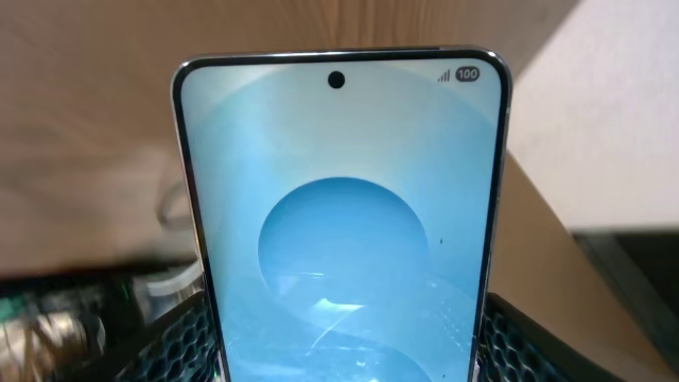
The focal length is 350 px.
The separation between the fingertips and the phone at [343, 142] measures 0.049 m.
